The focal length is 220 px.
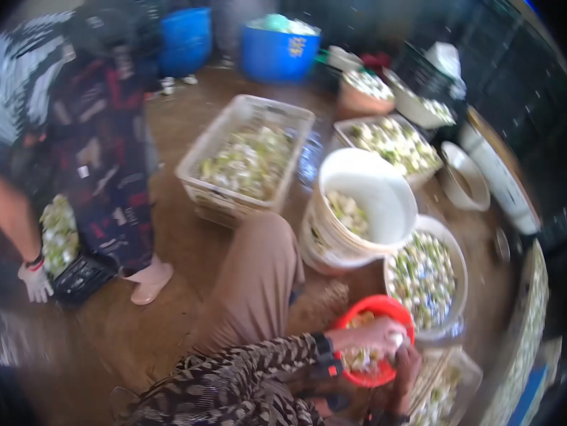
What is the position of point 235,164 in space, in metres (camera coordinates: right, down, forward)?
(-0.175, -0.180, 0.773)

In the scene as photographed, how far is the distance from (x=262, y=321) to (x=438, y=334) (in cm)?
79.3

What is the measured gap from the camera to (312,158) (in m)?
1.114

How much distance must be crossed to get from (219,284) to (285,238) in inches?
6.35

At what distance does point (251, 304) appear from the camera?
375mm

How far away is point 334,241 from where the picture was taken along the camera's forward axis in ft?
1.838

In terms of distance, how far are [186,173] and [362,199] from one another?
2.115 feet

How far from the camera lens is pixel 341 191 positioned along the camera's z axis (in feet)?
2.687

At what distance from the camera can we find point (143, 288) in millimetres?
641

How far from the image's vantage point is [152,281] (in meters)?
0.653

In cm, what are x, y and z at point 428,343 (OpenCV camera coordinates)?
(59.1, 51.1, 60.3)

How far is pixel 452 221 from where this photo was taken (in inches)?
44.86

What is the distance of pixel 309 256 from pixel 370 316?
30.9 centimetres

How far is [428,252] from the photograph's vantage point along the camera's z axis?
32.43 inches

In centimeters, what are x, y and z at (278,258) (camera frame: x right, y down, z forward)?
(-1.0, 8.2, 38.9)

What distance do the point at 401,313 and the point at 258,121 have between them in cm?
96.8

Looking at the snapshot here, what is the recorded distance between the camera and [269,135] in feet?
2.747

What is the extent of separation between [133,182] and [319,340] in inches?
18.70
